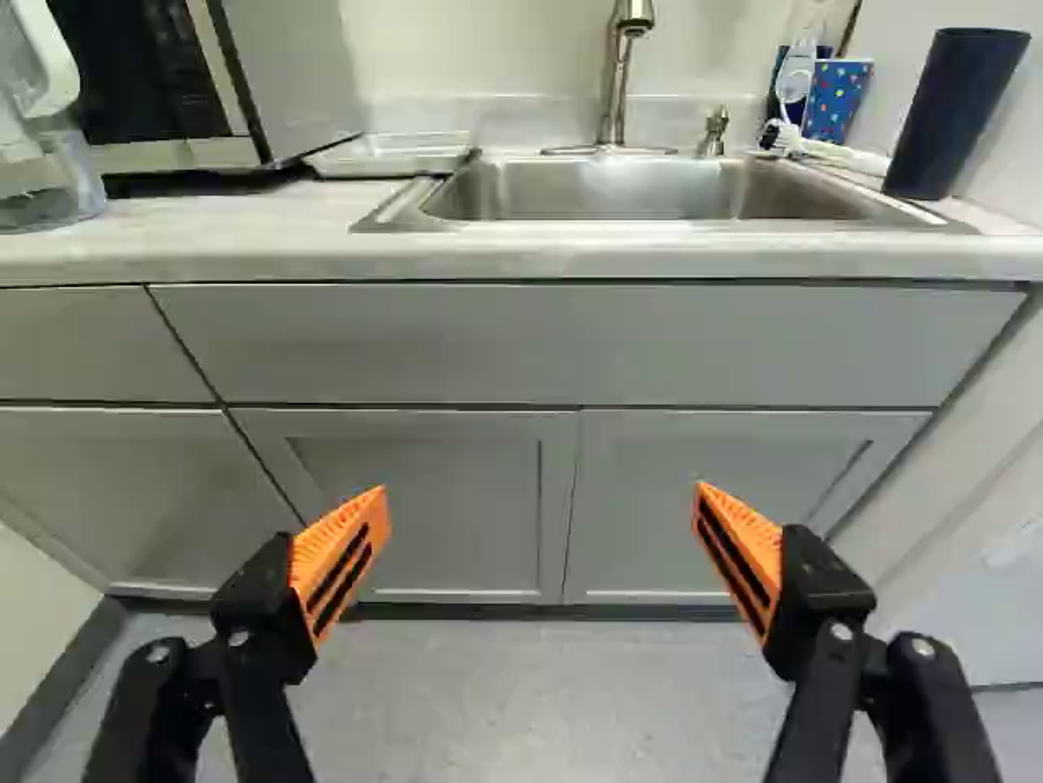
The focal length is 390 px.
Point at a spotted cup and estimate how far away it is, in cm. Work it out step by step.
Position in the image: (835, 98)
Opposite edges: (809, 92), (858, 104)
Apparent span = √((858 − 809)² + (104 − 92)²) = 50 px
Physical span ≈ 8.2 cm
Distance from the camera = focal length × physical span ÷ apparent span = 390 × 8.2 ÷ 50 = 64.0 cm
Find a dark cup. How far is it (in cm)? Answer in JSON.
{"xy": [960, 115], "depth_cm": 41.3}
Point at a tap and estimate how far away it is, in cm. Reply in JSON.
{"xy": [615, 74], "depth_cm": 64.4}
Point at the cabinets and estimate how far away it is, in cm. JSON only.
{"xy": [734, 343], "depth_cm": 41.7}
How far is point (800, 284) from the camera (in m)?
0.381
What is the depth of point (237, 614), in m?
0.102
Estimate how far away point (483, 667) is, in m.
0.799
